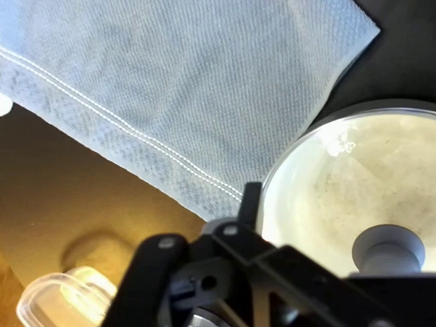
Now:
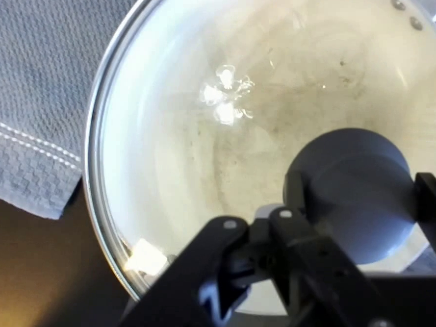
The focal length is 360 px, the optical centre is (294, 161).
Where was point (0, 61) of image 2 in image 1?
[205, 133]
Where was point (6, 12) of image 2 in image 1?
[212, 105]
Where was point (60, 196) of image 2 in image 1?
hidden
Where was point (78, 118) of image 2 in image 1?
[248, 173]
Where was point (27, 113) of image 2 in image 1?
[218, 168]
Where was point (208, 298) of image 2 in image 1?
on the gripper
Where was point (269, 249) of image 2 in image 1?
on the gripper
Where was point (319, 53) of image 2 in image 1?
[427, 147]
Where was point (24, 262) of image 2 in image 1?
hidden
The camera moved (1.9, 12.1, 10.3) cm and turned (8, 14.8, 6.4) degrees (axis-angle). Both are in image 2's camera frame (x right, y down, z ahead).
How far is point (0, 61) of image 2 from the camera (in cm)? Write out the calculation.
In image 1: (205, 133)
Lens distortion: small
Corrected for the turn = (205, 133) rotated by (-8, -14.8, -6.4) degrees = (97, 200)
Disparity in y = 200 - 61 = 139 px
Pixels from centre = 200 - 161 = 39 px
Depth = (focal length * move down - pixels from centre * move ahead) / disparity = (360 * 12.1 - 39 * 10.3) / 139 = (4356 - 401.7) / 139 = 3954.3 / 139 = 28.4 cm
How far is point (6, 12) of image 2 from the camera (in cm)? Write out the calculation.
In image 1: (212, 105)
Lens distortion: small
Corrected for the turn = (212, 105) rotated by (-8, -14.8, -6.4) degrees = (104, 169)
Disparity in y = 169 - 12 = 157 px
Pixels from centre = 169 - 161 = 8 px
Depth = (focal length * move down - pixels from centre * move ahead) / disparity = (360 * 12.1 - 8 * 10.3) / 157 = (4356 - 82.4) / 157 = 4273.6 / 157 = 27.2 cm
